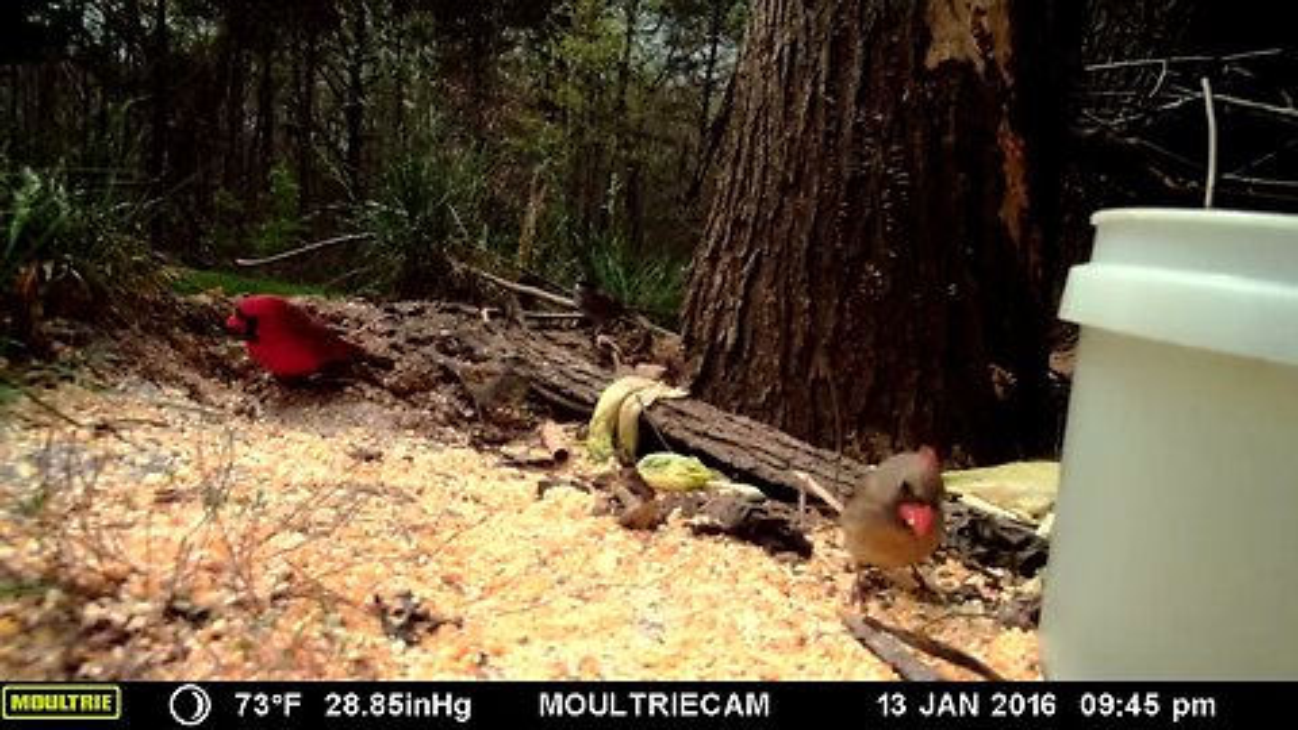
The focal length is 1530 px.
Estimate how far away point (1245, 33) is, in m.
2.818
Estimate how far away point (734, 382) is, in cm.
206.7
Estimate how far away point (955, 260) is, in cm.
196.9
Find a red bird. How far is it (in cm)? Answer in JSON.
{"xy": [287, 339], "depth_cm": 207.6}
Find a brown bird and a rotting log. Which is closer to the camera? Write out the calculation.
Brown bird: pixel (896, 512), depth ~ 155.2 cm
Rotting log: pixel (755, 447), depth ~ 191.1 cm
Compare the depths: 155.2 < 191.1
Closer: brown bird
